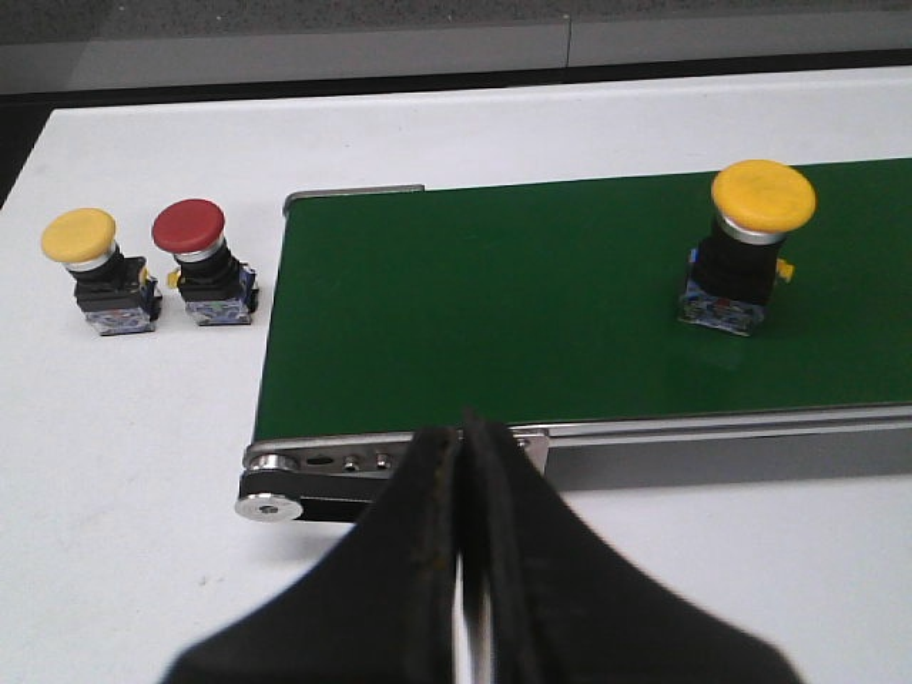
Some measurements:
Q1. To push the red button near (191, 224) away from the yellow button near (764, 195), which side of the red button near (191, 224) does my hand go on, right or left, from the camera's view?
A1. right

Q2. From the camera's view, which side of the yellow button near (764, 195) should I push, left or right, to slide it away from the red button near (191, 224)?
A2. left

